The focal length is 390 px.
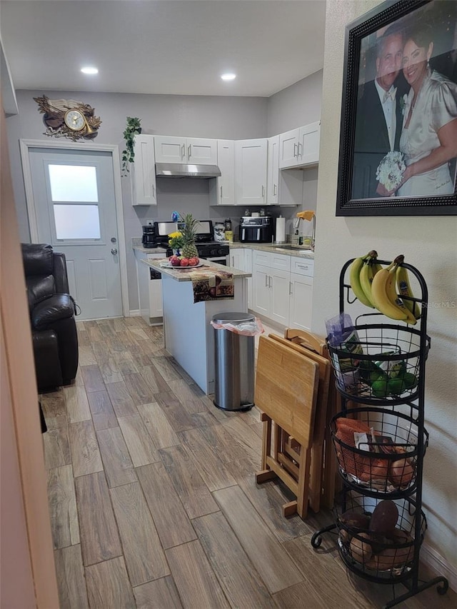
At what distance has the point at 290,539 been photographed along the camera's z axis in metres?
1.64

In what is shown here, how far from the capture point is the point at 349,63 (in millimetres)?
1525

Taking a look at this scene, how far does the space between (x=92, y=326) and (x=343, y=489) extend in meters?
3.90

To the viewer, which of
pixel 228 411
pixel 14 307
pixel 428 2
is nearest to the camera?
pixel 14 307

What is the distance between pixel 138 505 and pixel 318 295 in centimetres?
133

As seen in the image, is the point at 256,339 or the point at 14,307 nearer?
the point at 14,307

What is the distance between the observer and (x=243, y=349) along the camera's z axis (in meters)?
2.65

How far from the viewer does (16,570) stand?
2.06 ft

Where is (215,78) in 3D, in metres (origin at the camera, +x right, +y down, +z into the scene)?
(-0.15, -2.49, 4.25)

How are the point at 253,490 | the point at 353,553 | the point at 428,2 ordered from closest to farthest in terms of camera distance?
the point at 428,2
the point at 353,553
the point at 253,490

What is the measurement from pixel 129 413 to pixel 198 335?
29.0 inches

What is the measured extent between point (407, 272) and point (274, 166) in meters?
3.73

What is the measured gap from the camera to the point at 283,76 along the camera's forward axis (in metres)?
4.28

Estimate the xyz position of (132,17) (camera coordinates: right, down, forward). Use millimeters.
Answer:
(-709, -2118, 2842)

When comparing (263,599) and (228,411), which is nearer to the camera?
(263,599)

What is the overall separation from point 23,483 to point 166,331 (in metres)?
3.16

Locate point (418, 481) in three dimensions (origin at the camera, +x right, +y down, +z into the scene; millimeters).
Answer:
(634, 590, 1282)

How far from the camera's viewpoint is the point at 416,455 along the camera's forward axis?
132 centimetres

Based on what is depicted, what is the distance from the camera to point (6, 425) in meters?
0.57

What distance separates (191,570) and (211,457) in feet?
2.29

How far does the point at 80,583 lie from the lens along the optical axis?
4.78 feet

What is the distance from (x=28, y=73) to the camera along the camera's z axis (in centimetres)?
387
